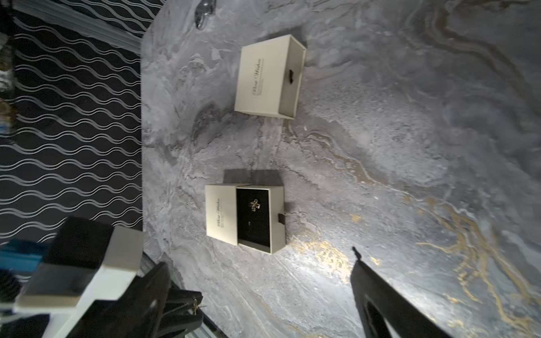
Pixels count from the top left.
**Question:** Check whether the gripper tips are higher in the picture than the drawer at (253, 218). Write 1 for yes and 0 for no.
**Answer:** 0

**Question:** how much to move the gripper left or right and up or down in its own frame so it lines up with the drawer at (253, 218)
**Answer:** left 1.5 cm, then down 9.0 cm

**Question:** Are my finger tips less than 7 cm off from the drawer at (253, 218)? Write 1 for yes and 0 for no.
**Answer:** 0

